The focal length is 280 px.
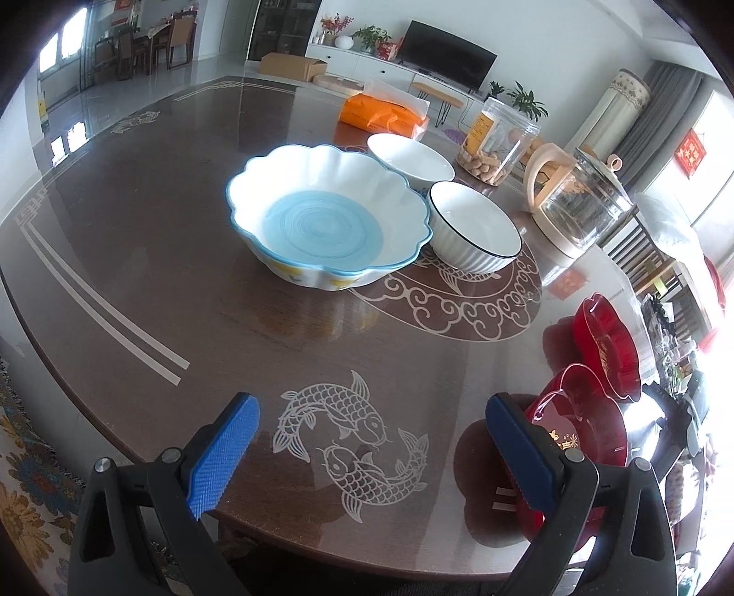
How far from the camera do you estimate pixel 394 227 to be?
266mm

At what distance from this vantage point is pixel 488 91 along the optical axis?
1.882 m

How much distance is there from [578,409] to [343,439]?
0.789 feet

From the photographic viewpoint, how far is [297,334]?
0.204m

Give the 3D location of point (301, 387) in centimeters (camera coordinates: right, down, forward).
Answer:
(-4.8, 4.9, 18.5)

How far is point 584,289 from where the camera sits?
15.83 inches

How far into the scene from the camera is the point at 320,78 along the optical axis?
1.941 meters

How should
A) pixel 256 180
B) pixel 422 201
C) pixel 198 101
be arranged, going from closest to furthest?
pixel 256 180 < pixel 422 201 < pixel 198 101

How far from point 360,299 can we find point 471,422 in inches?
5.46

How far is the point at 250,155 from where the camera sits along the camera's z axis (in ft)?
0.991

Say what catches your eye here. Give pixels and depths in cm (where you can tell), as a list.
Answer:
- red scalloped plate (587,422): 22.2 cm
- snack jar (500,142): 39.4 cm
- glass kettle (583,202)
- big blue-and-white scalloped bowl (321,220): 25.9 cm
- dark glossy table (138,257): 18.7 cm
- ribbed white bowl (477,229): 29.7 cm

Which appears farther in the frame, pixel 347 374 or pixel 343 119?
pixel 343 119

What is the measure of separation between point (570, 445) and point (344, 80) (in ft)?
10.076

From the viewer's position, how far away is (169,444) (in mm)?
134

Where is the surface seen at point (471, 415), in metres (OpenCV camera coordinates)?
(0.083, 0.082, 0.213)

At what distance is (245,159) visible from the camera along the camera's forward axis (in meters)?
0.295

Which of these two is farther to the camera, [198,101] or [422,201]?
[198,101]

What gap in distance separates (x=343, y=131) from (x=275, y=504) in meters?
0.503
